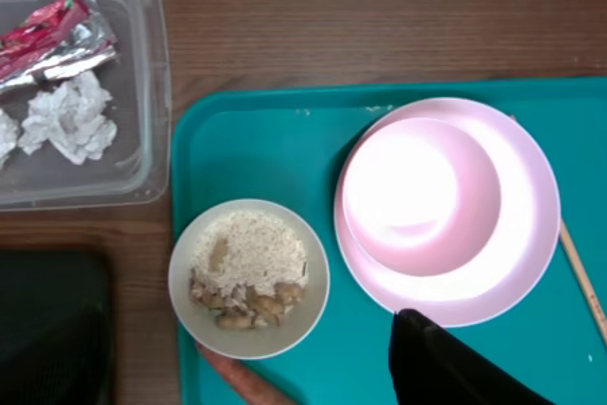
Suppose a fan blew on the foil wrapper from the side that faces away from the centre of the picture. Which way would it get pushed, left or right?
right
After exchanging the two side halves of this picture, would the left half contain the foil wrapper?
no
